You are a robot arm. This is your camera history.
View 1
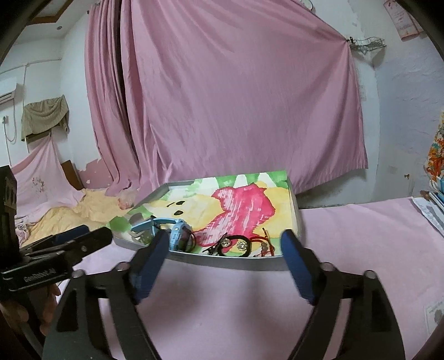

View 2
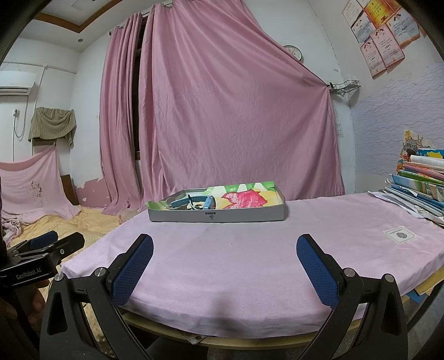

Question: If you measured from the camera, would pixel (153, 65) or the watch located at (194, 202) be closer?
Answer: It looks like the watch located at (194, 202) is nearer.

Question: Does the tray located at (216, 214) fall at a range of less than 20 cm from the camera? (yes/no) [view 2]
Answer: No

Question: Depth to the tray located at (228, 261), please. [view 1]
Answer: Around 20.2 cm.

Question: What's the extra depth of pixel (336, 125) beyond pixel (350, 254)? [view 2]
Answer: That's about 89.2 cm.

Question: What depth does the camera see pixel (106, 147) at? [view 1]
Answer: 142.5 cm, roughly.

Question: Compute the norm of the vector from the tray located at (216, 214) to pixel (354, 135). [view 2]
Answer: Roughly 141.7 cm.

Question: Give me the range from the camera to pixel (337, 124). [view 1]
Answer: Roughly 78.2 cm.

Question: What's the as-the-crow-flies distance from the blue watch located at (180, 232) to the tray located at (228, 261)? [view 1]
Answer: roughly 8.0 cm

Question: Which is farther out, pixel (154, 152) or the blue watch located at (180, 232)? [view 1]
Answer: Pixel (154, 152) is further away.

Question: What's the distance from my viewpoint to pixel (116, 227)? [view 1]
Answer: 30.0 cm, roughly.

